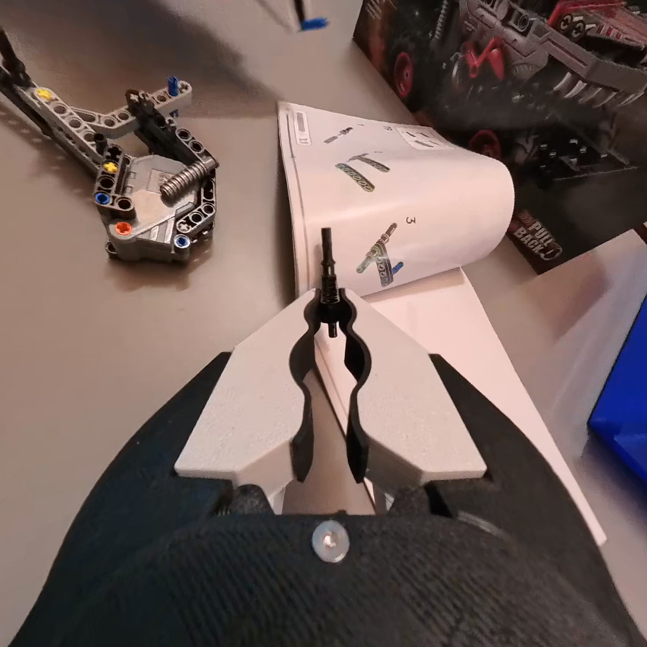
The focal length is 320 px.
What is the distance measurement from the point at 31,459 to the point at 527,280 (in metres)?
0.32

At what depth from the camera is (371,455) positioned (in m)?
0.07

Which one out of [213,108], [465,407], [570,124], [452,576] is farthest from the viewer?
[213,108]

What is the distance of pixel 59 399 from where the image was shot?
0.481 ft

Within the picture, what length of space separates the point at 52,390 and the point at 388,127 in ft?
0.89

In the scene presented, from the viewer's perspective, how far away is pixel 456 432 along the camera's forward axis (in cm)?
7.1

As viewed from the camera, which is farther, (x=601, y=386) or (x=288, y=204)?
(x=601, y=386)

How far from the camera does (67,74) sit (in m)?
0.20

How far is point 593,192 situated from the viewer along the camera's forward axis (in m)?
0.19

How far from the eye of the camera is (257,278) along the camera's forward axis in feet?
0.62

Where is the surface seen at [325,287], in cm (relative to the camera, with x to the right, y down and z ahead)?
(0.1, -1.6, 14.0)

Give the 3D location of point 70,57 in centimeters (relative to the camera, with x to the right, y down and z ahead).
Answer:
(-15.7, -16.7, 20.1)

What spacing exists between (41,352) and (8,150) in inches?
4.57

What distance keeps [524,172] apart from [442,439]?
0.759 ft

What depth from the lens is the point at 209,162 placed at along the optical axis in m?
0.16

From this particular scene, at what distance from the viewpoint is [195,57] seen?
0.745 ft

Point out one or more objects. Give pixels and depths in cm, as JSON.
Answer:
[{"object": "booklet", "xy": [402, 196], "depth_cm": 16.6}, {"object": "thin black axle", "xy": [328, 266], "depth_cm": 14.5}, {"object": "table", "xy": [54, 352], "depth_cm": 15.2}, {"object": "pin", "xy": [314, 23], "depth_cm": 19.3}, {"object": "model", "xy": [144, 172], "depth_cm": 15.4}, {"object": "box", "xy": [545, 86], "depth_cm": 18.8}]

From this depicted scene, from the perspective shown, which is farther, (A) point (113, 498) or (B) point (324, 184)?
(B) point (324, 184)
